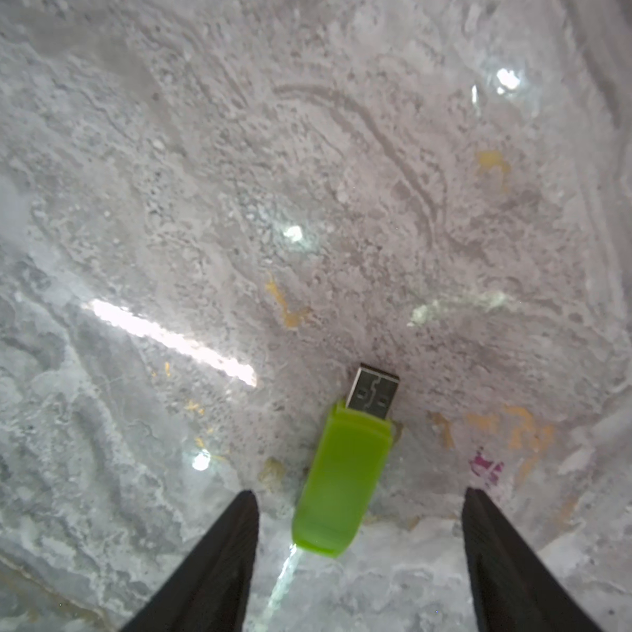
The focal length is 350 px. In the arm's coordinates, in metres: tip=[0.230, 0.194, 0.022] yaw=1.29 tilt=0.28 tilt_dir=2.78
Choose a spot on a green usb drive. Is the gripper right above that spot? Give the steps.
Green usb drive: at (344, 480)
Spot straight below the gripper: (359, 500)
Gap right in the picture ~ -0.004 m
Gap up in the picture ~ 0.006 m
Picture right, in the arm's axes = (cos(yaw), sin(yaw)) = (cos(1.29), sin(1.29)) = (0.277, 0.961)
Picture up, in the arm's axes = (-sin(yaw), cos(yaw)) = (-0.961, 0.277)
Move = gap right * picture right + gap up * picture up = -0.004 * (0.277, 0.961) + 0.006 * (-0.961, 0.277) = (-0.007, -0.002) m
New position = tip + move = (0.230, 0.194) + (-0.007, -0.002) = (0.223, 0.192) m
Length of the move = sqrt((-0.007)**2 + (-0.002)**2) = 0.007 m
Lined up (within 0.02 m)? 0.007 < 0.02, so yes
